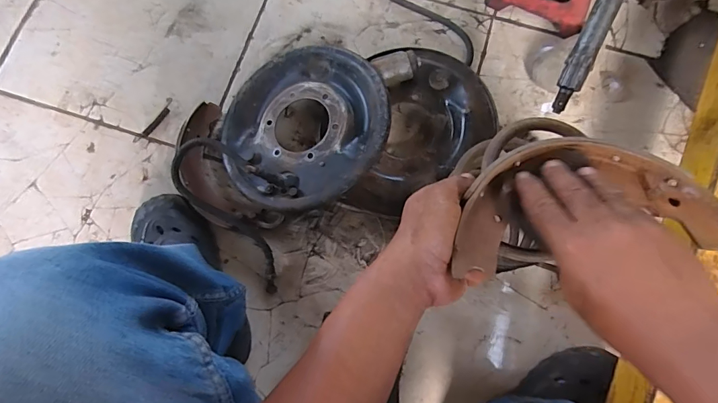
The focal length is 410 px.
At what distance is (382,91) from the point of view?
1.962 ft

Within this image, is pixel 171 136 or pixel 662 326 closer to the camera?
pixel 662 326

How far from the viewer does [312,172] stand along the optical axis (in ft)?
1.99

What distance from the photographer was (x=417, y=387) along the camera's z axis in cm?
62.2

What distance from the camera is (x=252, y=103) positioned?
67.7 cm

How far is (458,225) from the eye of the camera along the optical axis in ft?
1.03

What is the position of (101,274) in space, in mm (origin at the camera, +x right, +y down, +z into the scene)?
(-149, 42, 232)

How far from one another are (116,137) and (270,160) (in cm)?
27.7

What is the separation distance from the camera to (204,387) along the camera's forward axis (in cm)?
25.3

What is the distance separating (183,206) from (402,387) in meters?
0.42

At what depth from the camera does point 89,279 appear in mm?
220

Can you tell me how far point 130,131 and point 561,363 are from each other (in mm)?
758

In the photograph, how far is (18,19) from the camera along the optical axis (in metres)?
0.69

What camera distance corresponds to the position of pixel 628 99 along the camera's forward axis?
0.72 m

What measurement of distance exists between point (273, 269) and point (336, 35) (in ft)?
1.37

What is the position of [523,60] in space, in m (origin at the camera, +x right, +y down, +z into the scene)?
(0.286, -0.247, 0.730)

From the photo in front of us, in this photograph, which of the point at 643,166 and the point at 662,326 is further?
the point at 643,166

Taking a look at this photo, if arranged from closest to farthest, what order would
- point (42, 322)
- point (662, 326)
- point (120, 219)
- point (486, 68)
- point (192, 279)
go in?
1. point (42, 322)
2. point (662, 326)
3. point (192, 279)
4. point (120, 219)
5. point (486, 68)

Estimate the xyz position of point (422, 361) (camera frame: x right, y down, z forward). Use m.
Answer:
(0.094, 0.239, 0.631)

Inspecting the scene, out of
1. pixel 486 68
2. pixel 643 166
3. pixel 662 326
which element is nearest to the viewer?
pixel 662 326

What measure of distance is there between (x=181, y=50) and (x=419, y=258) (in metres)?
0.62

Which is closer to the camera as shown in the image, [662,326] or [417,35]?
[662,326]

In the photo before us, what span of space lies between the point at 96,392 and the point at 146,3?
0.73 meters
